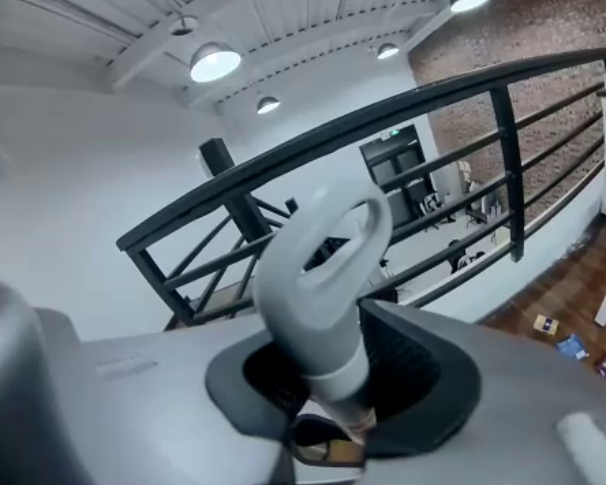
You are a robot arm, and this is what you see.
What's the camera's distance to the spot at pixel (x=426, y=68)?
Looks like 3.51 meters.

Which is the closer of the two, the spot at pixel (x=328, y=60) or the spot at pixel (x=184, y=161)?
The spot at pixel (x=184, y=161) is the nearer one.

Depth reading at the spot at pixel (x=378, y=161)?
The spot at pixel (x=378, y=161) sits about 5.47 meters away.

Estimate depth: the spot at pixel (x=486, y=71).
Somewhere near 0.33 meters.

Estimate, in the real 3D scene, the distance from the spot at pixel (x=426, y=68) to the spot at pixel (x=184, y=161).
That's roughly 6.06 meters.

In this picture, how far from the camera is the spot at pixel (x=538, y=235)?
Looks like 0.63 meters.

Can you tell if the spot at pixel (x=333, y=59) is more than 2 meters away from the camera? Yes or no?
Yes

